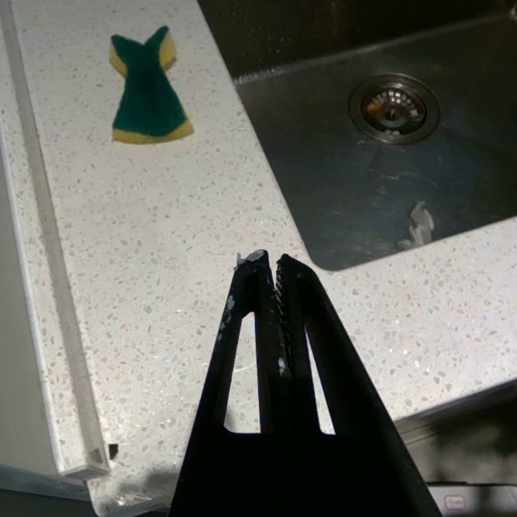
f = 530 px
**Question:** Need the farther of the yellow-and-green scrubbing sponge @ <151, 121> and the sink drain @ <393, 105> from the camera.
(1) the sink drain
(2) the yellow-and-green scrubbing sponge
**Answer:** 1

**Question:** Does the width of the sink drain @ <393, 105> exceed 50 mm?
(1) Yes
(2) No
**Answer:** 1

